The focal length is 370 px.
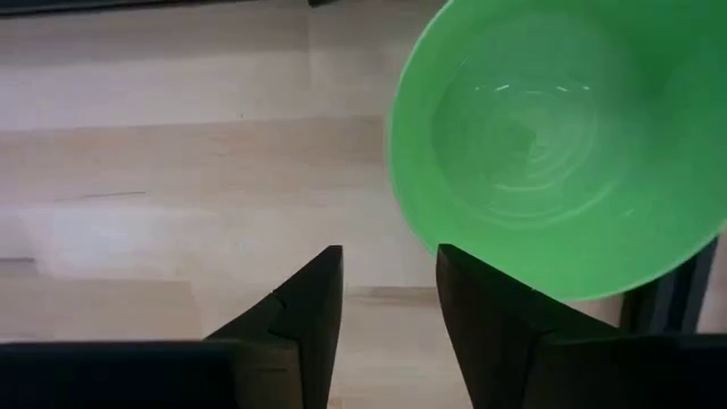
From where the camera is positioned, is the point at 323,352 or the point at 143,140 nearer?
the point at 323,352

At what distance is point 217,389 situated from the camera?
3.4 cm

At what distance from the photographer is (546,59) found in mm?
155

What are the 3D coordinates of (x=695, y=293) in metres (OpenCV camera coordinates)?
(0.147, 0.039, 0.161)

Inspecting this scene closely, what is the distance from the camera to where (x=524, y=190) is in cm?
17.1

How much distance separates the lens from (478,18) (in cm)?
15.0

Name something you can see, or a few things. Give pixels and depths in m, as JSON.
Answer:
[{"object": "green bowl", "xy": [557, 147], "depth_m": 0.164}]

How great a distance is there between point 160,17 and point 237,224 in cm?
10.5

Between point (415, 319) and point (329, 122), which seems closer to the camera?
point (329, 122)

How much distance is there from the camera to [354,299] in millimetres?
198

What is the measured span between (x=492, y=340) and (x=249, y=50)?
0.522ft

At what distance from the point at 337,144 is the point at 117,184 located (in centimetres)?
12.3

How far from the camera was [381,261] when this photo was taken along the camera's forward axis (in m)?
0.191

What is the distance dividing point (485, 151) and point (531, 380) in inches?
4.86

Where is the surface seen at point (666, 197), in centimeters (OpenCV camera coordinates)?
(11.7, -0.3, 14.1)

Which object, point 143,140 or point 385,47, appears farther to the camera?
point 143,140

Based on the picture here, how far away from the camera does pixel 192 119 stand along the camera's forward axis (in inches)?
7.22

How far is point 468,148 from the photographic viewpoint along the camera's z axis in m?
0.169
